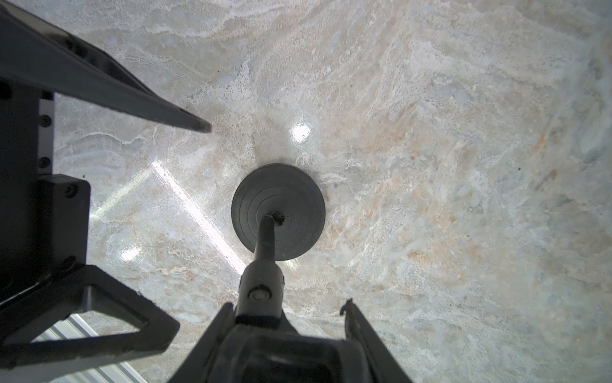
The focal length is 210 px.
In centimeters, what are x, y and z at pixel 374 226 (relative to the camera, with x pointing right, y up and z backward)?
(10.5, -4.1, -27.5)

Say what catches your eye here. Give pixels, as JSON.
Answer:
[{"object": "rod", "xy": [265, 238]}]

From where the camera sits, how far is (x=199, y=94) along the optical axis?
9.37 inches

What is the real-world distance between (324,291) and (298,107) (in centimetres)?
22.5

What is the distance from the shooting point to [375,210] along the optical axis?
27.0 centimetres

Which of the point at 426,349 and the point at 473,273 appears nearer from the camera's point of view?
the point at 473,273

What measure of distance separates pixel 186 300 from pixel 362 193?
270 mm

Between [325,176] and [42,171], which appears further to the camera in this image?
[325,176]

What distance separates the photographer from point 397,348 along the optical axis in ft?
1.035

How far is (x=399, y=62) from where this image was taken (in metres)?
0.233

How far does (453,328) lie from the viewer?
31.0cm

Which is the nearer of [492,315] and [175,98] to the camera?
[175,98]

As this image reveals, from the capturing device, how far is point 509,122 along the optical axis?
249 millimetres

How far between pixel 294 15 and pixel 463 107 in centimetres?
21.1

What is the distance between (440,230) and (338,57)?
235mm

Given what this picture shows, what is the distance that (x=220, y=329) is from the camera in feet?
0.246

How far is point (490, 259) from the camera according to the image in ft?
0.941

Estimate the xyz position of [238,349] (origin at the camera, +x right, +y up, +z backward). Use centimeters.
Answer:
(-1.7, -4.6, -6.7)
